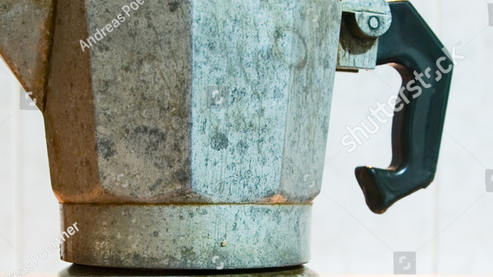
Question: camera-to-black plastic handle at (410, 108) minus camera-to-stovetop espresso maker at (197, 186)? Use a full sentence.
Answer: The depth of the black plastic handle at (410, 108) exceeds that of the stovetop espresso maker at (197, 186) by 45 mm.

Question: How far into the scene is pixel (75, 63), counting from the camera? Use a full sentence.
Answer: The distance from the camera to pixel (75, 63) is 247 mm.

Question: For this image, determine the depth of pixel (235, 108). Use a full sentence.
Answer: Relative to the camera, pixel (235, 108) sits at a depth of 241 mm.

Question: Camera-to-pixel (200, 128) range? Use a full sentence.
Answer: From the lens, pixel (200, 128) is about 240 mm away.

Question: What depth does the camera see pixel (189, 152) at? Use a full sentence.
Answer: The camera's distance to pixel (189, 152) comes out to 240 mm.

